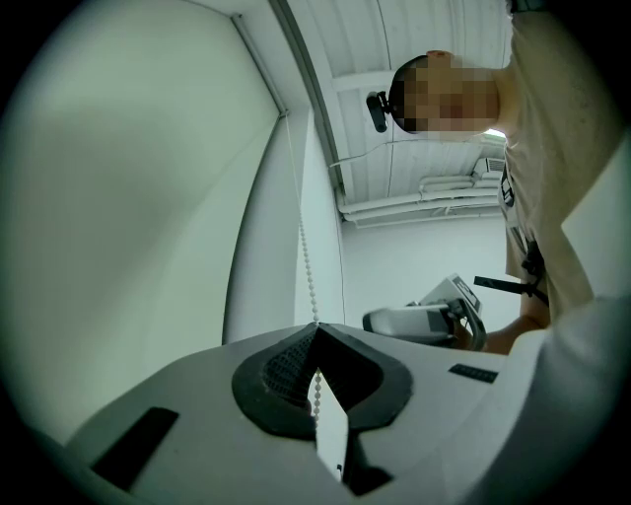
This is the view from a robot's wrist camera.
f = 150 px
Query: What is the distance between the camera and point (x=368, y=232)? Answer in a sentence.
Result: In this image, the depth of point (x=368, y=232) is roughly 2.02 m.
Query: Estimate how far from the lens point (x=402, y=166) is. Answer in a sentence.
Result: The z-distance from the camera to point (x=402, y=166) is 1.54 m.
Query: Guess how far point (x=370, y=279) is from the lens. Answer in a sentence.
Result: From the lens, point (x=370, y=279) is about 1.74 m away.
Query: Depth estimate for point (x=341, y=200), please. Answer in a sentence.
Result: The camera sees point (x=341, y=200) at a depth of 1.78 m.
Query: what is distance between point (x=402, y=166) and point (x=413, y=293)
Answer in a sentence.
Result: As the crow flies, point (x=402, y=166) to point (x=413, y=293) is 1.55 m.
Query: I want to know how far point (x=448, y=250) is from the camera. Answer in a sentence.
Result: Relative to the camera, point (x=448, y=250) sits at a depth of 1.60 m.
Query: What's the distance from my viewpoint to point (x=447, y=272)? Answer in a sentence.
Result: The image puts point (x=447, y=272) at a depth of 1.50 m.
